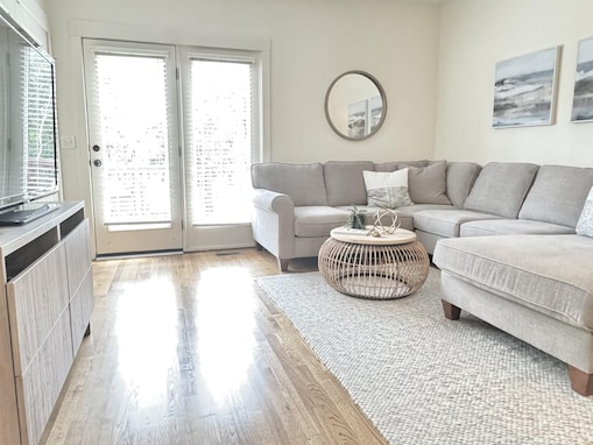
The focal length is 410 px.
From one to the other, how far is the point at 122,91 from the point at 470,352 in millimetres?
3344

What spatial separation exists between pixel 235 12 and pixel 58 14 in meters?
1.50

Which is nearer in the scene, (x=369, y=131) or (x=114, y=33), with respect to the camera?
(x=114, y=33)

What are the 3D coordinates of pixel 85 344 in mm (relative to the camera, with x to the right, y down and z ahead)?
(-1065, 614, 2039)

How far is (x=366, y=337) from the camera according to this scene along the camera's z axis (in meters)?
2.11

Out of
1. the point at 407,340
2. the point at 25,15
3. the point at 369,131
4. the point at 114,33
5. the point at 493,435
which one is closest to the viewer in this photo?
the point at 493,435

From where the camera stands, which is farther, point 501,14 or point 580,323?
point 501,14

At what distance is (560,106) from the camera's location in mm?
3331

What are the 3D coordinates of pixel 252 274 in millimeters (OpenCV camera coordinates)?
(-357, 413, 3274)

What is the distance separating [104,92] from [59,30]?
1.88ft

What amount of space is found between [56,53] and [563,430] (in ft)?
13.3

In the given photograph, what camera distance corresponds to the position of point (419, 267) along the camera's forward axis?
8.63 feet

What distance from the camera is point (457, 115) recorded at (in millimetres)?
4426

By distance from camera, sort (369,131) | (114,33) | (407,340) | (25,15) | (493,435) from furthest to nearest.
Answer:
1. (369,131)
2. (114,33)
3. (25,15)
4. (407,340)
5. (493,435)

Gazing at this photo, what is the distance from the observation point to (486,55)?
400 cm

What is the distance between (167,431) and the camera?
1.42 metres

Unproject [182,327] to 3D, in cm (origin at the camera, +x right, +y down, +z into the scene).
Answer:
(-63, 58, 226)

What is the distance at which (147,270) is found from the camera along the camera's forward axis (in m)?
3.35

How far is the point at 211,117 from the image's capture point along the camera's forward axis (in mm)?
3864

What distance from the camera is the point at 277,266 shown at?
3.51 metres

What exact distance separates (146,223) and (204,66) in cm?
156

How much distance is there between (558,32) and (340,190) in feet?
7.01

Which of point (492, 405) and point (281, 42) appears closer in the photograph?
point (492, 405)
